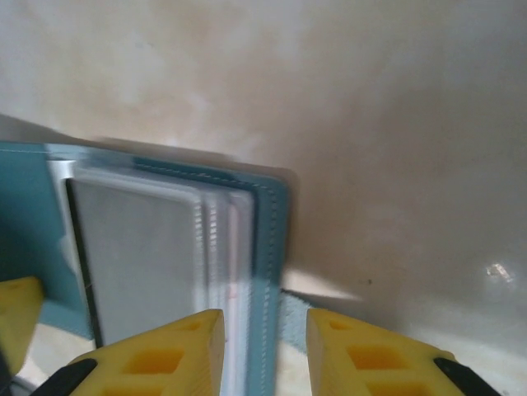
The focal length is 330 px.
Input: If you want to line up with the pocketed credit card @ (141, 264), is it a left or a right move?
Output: left
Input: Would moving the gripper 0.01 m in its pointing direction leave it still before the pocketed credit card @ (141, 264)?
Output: yep
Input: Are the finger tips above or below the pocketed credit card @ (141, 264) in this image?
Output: below
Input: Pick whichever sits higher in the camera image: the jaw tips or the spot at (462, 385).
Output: the jaw tips
